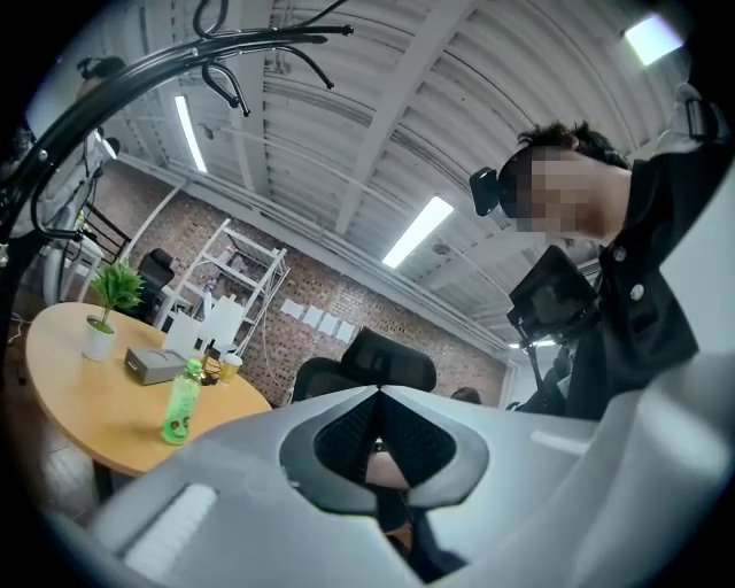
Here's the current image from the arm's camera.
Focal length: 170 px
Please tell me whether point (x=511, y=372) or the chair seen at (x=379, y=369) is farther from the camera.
point (x=511, y=372)
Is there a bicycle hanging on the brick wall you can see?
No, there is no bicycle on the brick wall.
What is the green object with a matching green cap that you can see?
A plastic drink bottle
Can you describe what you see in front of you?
A room with a brick wall and a white ceiling, with a round wooden table holding a potted plant and other items, office chairs, and a person in dark clothing on the right.
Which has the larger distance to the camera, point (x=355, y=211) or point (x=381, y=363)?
point (x=355, y=211)
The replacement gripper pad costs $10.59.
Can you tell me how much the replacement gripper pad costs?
$10.59
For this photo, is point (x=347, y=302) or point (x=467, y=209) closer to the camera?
point (x=467, y=209)
